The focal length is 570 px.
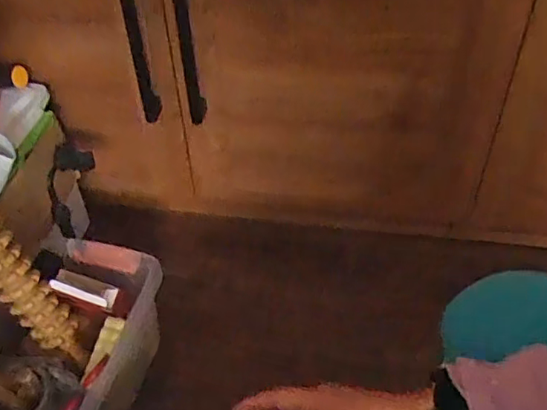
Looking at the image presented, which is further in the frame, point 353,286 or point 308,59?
point 353,286

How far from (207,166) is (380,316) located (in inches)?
14.87

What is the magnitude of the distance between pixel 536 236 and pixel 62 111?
2.626 ft

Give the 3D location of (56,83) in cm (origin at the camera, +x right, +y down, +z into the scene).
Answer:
(-33.4, -18.7, 86.6)

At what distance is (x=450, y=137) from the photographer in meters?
0.896

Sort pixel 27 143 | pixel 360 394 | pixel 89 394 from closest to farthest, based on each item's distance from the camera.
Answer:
pixel 360 394 < pixel 89 394 < pixel 27 143

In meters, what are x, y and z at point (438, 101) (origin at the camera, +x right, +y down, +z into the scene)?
(0.246, -0.155, 0.859)

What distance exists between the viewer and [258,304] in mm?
924

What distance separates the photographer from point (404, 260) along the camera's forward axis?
39.14 inches

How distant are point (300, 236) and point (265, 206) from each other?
0.083m

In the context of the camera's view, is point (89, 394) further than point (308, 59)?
No

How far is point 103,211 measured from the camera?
1.028m

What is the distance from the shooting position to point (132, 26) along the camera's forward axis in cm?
78.0

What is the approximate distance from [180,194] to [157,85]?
0.225 metres

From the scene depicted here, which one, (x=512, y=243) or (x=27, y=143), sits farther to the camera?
(x=512, y=243)

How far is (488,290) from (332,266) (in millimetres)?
530

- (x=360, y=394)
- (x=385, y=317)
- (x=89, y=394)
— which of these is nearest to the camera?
(x=360, y=394)

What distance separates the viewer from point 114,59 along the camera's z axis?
2.683ft

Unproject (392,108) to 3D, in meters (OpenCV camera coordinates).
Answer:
(0.174, -0.141, 0.838)

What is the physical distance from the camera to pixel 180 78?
83.8cm

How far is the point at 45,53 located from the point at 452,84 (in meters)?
0.604

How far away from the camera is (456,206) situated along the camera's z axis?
3.055ft

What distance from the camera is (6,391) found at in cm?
66.2
